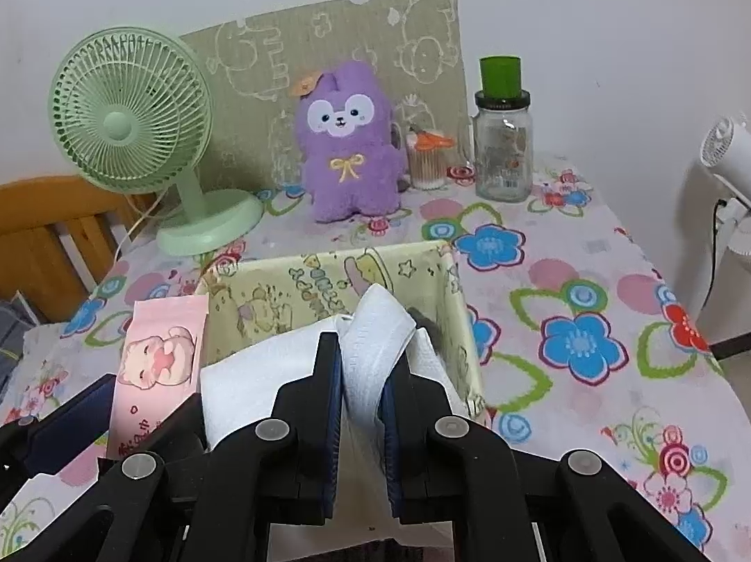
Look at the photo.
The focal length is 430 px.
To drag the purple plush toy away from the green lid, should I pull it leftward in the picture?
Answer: yes
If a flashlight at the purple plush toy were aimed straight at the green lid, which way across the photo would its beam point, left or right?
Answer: right
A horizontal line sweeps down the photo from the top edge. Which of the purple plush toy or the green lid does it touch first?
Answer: the green lid
